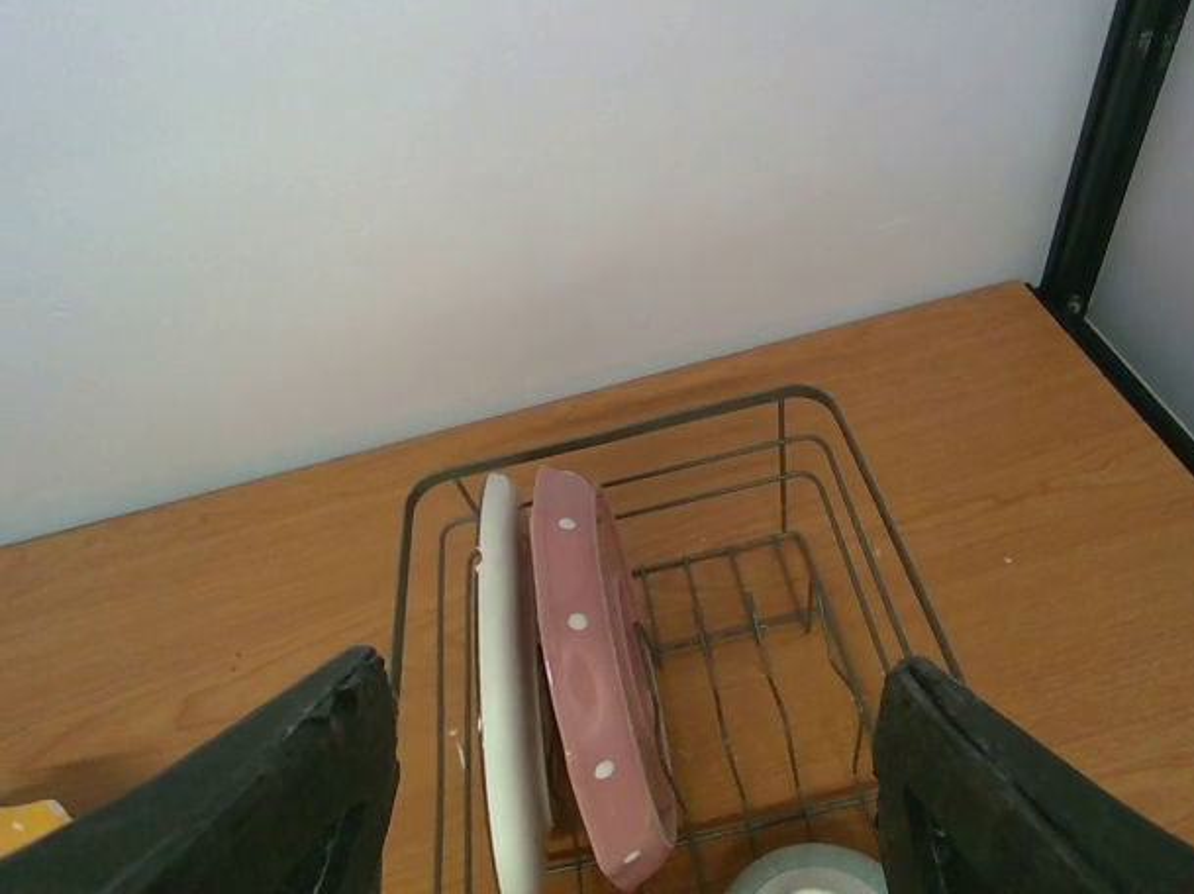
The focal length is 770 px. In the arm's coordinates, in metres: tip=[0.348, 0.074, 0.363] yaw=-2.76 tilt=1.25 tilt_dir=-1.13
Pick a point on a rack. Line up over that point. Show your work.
Rack: at (781, 585)
Where the gripper would land: below the image
Error right in the image: about 0.029 m
Error up in the image: about 0.220 m
Image right, in the arm's axes = (cos(yaw), sin(yaw)) = (cos(-2.76), sin(-2.76)) = (-0.928, -0.372)
Image up, in the arm's axes = (-sin(yaw), cos(yaw)) = (0.372, -0.928)
Move = error right * image right + error up * image up = 0.029 * (-0.928, -0.372) + 0.220 * (0.372, -0.928) = (0.055, -0.215) m
New position = tip + move = (0.348, 0.074) + (0.055, -0.215) = (0.403, -0.141) m
Length of the move = sqrt(0.055^2 + (-0.215)^2) = 0.222 m
Lined up already (within 0.02 m)? 0.222 >= 0.02, so no
